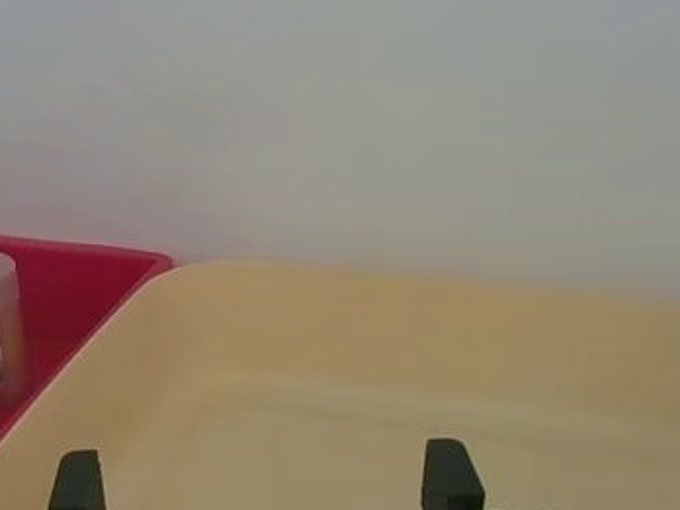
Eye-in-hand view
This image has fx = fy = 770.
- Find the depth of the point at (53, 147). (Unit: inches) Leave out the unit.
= 18.1
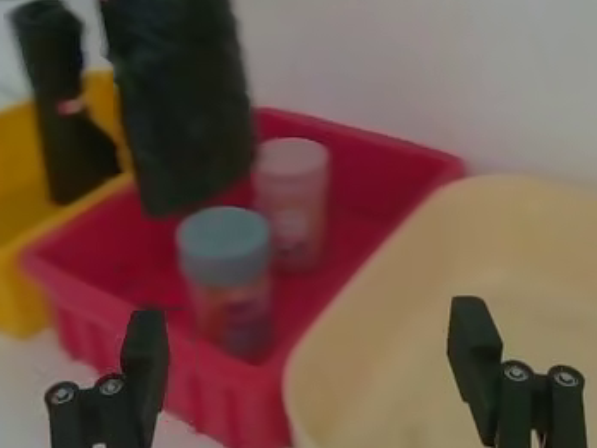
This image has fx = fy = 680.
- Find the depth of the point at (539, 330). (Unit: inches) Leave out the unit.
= 16.4
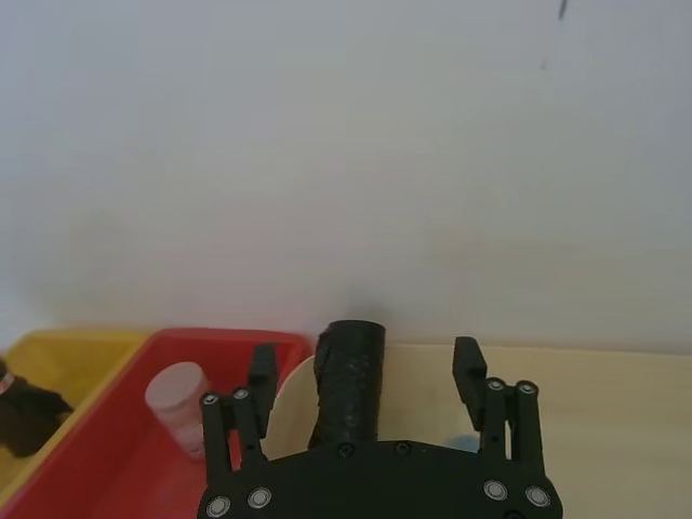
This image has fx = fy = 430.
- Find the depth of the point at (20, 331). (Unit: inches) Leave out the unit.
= 21.6
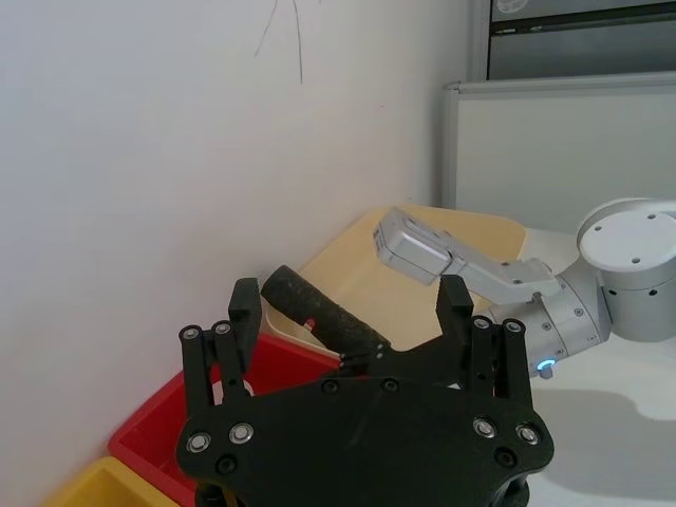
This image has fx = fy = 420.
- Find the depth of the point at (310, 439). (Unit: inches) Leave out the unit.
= 4.0
